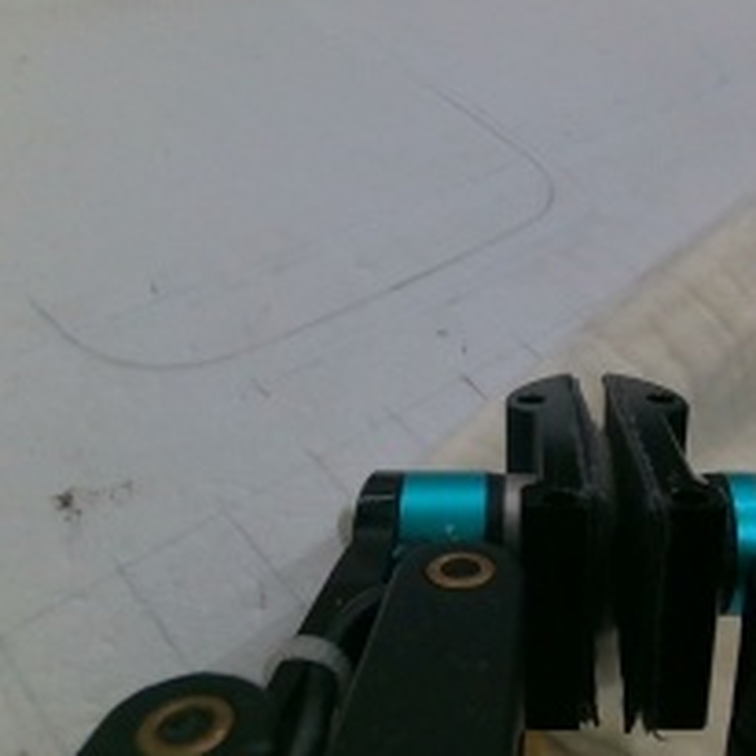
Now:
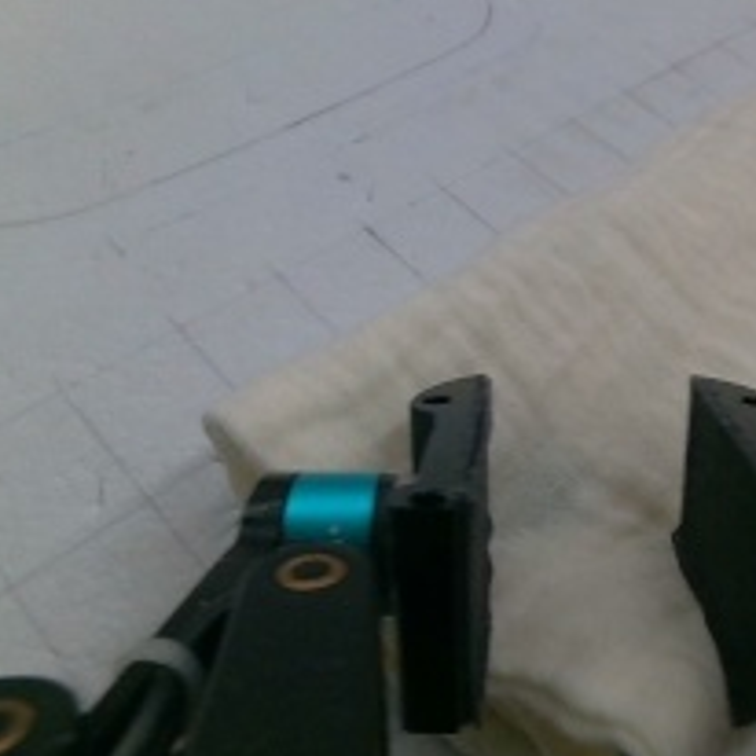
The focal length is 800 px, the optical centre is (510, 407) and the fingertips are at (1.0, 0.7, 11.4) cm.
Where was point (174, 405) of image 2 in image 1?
[316, 525]
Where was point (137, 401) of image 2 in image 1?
[286, 521]
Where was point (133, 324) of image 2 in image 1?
[278, 455]
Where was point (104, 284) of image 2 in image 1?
[253, 419]
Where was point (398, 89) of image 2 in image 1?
[481, 258]
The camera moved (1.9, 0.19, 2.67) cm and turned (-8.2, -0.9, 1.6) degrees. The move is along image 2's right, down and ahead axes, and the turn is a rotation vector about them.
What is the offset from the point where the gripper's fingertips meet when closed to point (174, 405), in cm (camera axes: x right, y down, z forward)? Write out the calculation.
Same point in image 1: (316, 525)
Lens distortion: small
With the camera's turn undone = (316, 525) rotated by (8.2, 0.9, -1.6) degrees = (333, 415)
Parallax in x = 333 - 174 = 159 px
Pixels from centre = 333 - 510 = -177 px
Depth = (focal length * move right - pixels from centre * move ahead) / parallax = (800 * 1.9 - (-177) * 2.67) / 159 = (1520 - (-472.59)) / 159 = 1992.59 / 159 = 12.5 cm
Right of the camera = (x - centre x) * depth / focal length = (174 - 510) * 12.5 / 800 = -5.2 cm
Down from the camera = (y - centre y) * depth / focal length = (405 - 407) * 12.5 / 800 = 0.0 cm
Offset = (right, down, depth) - fingertips = (-5.2, 0.0, 12.5) - (1.0, 0.7, 11.4) = (-6.2, -0.7, 1.1) cm
Would the fingertips close on that exact spot? no
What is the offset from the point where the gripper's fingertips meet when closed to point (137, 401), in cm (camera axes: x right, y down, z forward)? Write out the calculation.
Same point in image 1: (286, 521)
Lens distortion: small
With the camera's turn undone = (286, 521) rotated by (8.2, 0.9, -1.6) degrees = (303, 411)
Parallax in x = 303 - 137 = 166 px
Pixels from centre = 303 - 510 = -207 px
Depth = (focal length * move right - pixels from centre * move ahead) / parallax = (800 * 1.9 - (-207) * 2.67) / 166 = (1520 - (-552.69)) / 166 = 2072.69 / 166 = 12.5 cm
Right of the camera = (x - centre x) * depth / focal length = (137 - 510) * 12.5 / 800 = -5.8 cm
Down from the camera = (y - centre y) * depth / focal length = (401 - 407) * 12.5 / 800 = -0.1 cm
Offset = (right, down, depth) - fingertips = (-5.8, -0.1, 12.5) - (1.0, 0.7, 11.4) = (-6.8, -0.8, 1.1) cm
Would the fingertips close on that exact spot? no
